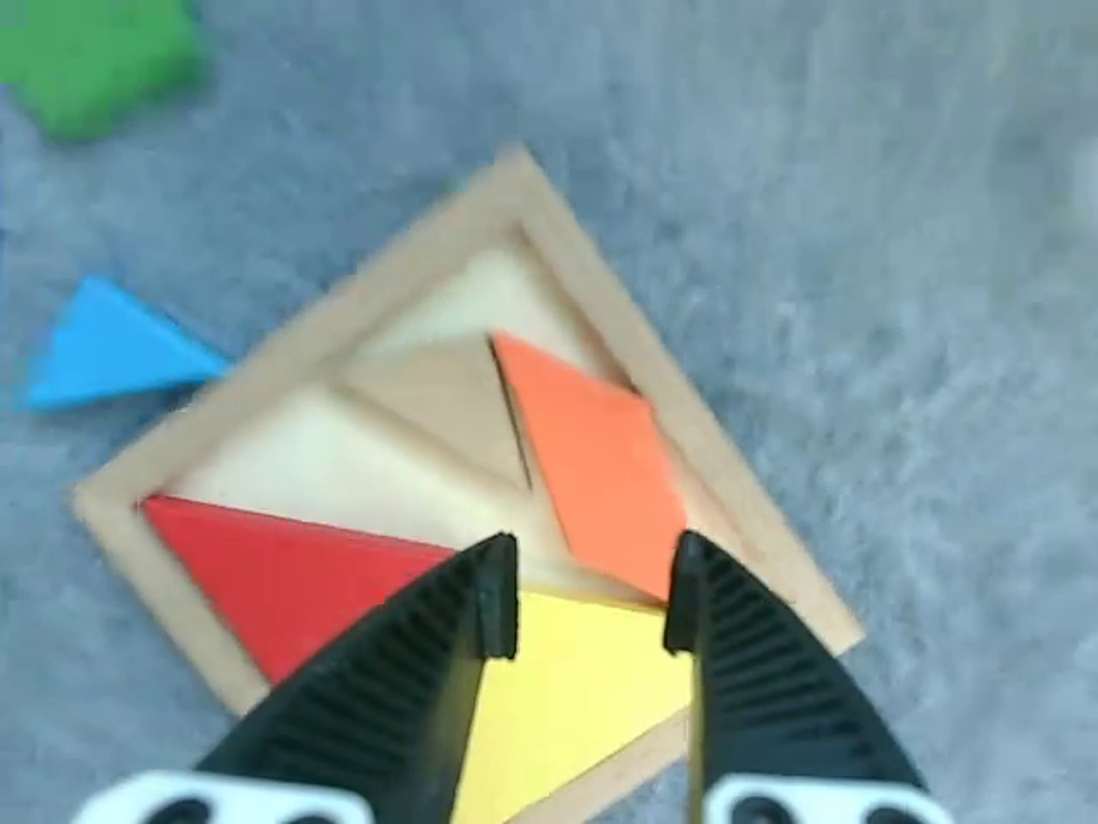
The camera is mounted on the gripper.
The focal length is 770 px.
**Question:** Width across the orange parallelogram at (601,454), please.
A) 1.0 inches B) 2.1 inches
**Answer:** A

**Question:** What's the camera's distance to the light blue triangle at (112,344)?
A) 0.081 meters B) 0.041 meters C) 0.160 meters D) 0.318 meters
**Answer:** C

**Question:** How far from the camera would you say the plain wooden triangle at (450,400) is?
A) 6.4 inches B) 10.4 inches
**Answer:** A

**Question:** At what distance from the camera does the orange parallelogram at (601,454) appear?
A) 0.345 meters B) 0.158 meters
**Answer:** B

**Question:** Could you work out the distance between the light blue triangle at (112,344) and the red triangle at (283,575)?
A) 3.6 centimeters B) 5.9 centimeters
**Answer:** B

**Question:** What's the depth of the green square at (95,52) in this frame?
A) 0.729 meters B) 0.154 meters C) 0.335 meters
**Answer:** B

